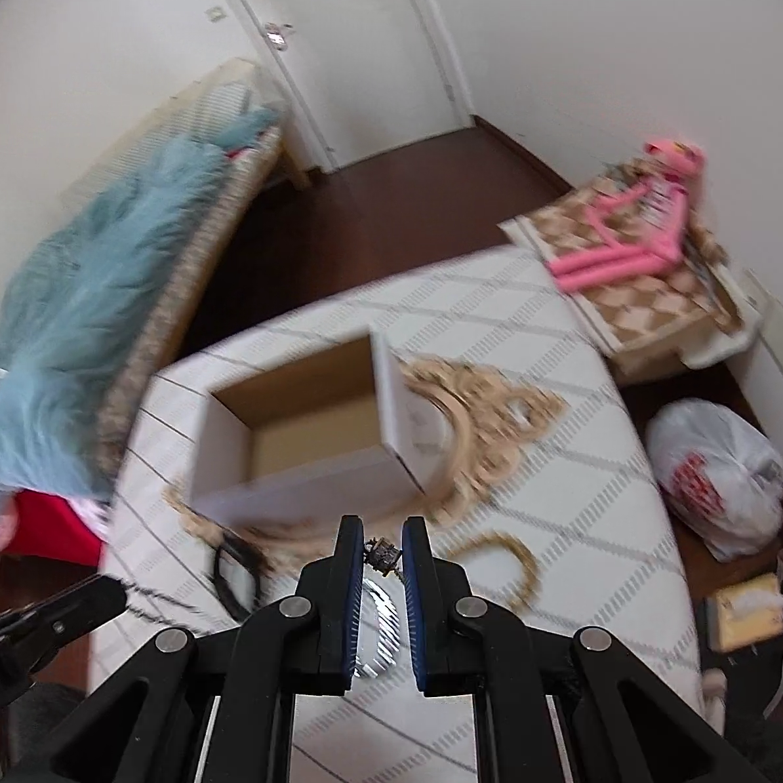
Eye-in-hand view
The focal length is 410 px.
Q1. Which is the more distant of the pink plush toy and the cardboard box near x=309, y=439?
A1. the pink plush toy

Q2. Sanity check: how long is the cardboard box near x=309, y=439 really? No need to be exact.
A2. about 8 inches

